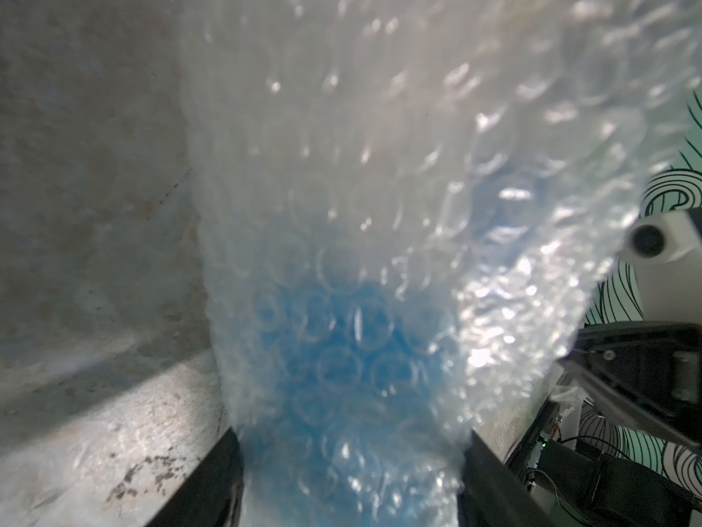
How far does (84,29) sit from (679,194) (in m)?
0.70

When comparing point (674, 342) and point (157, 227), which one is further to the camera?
point (674, 342)

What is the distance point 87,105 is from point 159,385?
0.09 m

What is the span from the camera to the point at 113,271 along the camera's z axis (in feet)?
0.31

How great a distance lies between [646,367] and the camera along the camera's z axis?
17.9 cm

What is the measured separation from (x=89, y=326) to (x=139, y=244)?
1.11 inches

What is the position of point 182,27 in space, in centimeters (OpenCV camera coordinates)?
(-5.5, -7.2, 9.6)

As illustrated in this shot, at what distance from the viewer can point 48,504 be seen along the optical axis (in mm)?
92

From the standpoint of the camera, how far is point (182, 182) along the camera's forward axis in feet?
0.34

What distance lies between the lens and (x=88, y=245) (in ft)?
0.29

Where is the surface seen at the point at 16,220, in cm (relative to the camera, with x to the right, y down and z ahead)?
(-9.2, -1.1, 8.0)

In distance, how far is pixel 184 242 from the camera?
0.348ft

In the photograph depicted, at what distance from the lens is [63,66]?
81 millimetres

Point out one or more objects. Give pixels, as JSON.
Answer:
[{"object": "blue bowl", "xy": [340, 355]}]

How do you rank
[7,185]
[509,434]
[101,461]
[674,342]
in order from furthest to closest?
[509,434] > [674,342] > [101,461] > [7,185]

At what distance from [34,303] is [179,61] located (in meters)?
0.08

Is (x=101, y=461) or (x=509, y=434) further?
(x=509, y=434)

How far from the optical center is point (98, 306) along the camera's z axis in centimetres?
9.3
